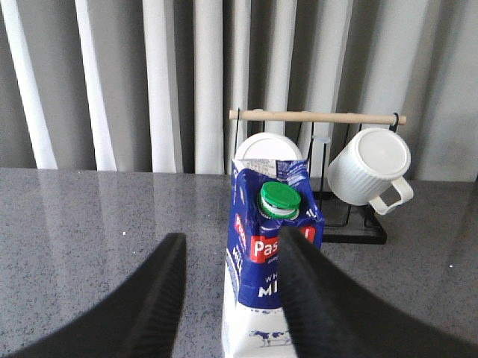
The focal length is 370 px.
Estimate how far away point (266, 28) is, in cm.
61.1
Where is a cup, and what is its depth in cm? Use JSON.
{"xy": [372, 163], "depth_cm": 45.4}
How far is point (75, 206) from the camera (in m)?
0.59
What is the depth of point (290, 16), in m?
0.58
